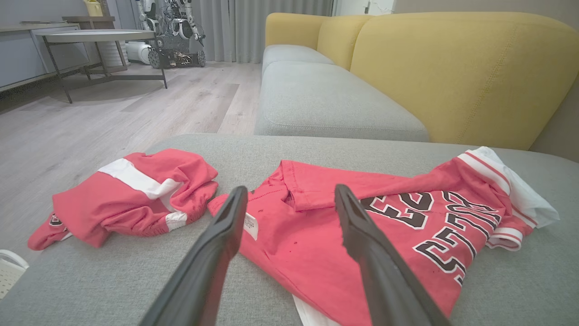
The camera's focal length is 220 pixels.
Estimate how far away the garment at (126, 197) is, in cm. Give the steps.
Real size ~ 19.5 cm
Endpoints: (51, 213), (212, 179)
Size in the image = sqrt((212 - 51)**2 + (213 - 179)**2) = 165 px
Distance from the camera = focal length * real size / size in the image = 220 * 19.5 / 165 = 26.0 cm
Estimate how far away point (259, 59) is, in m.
3.53
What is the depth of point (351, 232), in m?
0.08
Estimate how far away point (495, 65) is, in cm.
56.1
